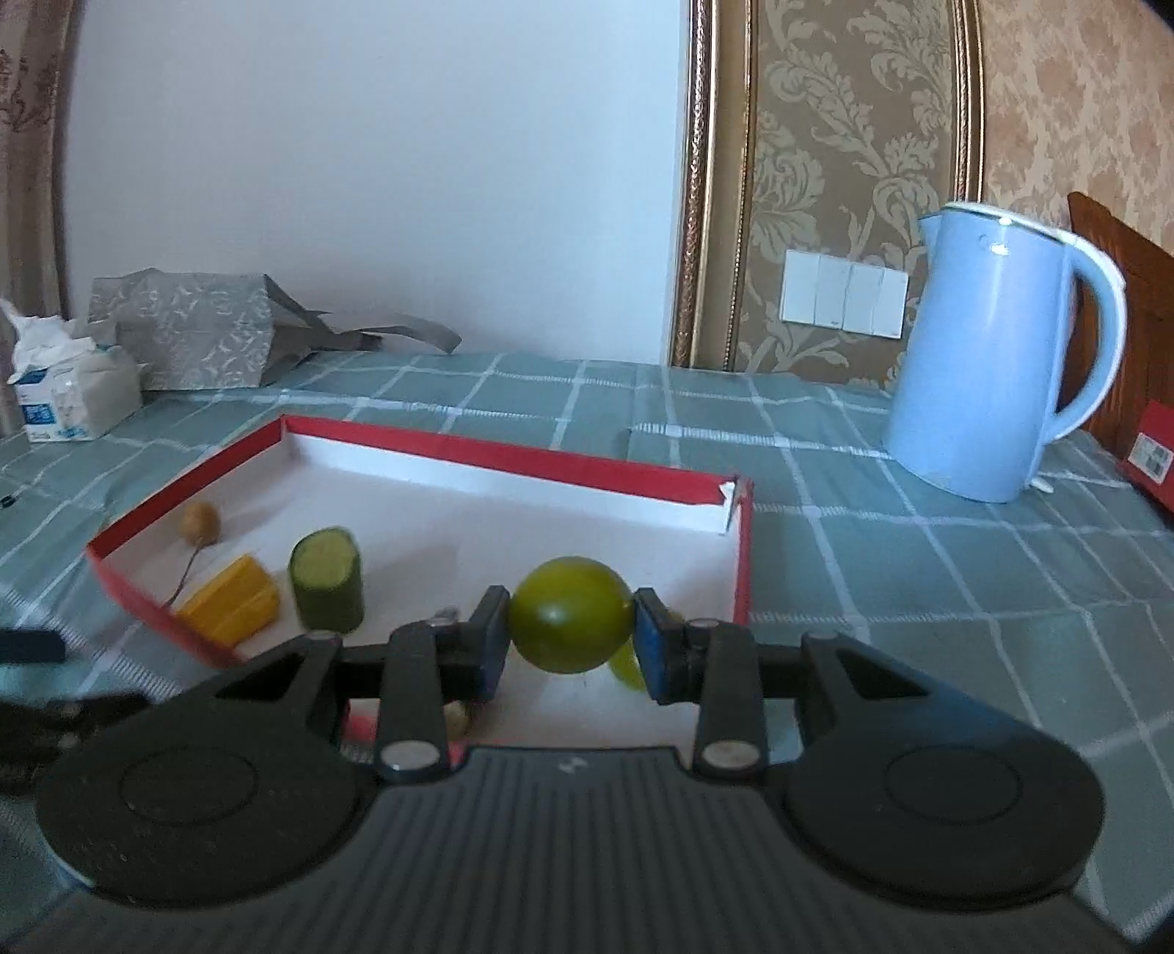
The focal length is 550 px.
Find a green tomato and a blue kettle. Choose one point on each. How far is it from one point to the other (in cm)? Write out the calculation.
Green tomato: at (571, 622), depth ≈ 12.7 cm
Blue kettle: at (999, 368), depth ≈ 32.6 cm
Offset across the image ≈ 35.3 cm
Depth offset = 32.6 - 12.7 = 19.9 cm
Straight-line distance = √(offset across the image² + depth offset²) = √(35.3² + 19.9²) = 40.5 cm
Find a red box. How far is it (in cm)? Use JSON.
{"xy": [507, 457], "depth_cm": 32.4}
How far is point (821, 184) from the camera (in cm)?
54.4
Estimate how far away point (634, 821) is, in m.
0.046
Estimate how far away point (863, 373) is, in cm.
63.8
